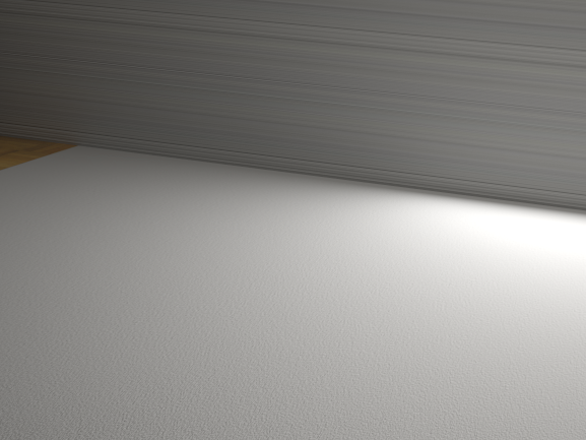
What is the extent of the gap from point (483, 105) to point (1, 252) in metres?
2.85

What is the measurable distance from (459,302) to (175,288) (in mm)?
1187

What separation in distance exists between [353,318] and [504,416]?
0.87m

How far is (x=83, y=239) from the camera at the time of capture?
4.38 meters

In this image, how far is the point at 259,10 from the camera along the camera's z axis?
223 inches

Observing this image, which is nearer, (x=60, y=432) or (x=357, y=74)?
(x=60, y=432)

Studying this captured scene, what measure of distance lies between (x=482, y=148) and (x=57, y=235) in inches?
100

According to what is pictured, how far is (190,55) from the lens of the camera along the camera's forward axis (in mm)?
5908

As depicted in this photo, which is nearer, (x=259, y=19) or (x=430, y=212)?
(x=430, y=212)

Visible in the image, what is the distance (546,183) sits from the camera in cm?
535

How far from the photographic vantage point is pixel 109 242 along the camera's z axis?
14.3 ft

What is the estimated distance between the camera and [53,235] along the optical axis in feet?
14.5

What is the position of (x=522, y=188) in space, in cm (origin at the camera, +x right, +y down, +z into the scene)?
(141, -19, 541)

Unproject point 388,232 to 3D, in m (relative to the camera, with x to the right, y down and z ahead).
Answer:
(0.50, 0.06, 4.71)

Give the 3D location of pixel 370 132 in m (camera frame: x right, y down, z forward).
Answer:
(0.49, -0.55, 5.64)

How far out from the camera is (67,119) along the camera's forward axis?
6.32m

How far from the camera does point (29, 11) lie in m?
6.21

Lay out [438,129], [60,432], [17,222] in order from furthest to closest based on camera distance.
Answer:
[438,129], [17,222], [60,432]

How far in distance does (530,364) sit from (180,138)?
11.3 ft

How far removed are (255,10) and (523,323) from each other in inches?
117

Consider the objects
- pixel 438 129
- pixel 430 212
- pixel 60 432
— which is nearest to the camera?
pixel 60 432

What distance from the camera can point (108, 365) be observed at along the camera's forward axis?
10.2 ft

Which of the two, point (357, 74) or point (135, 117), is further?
point (135, 117)
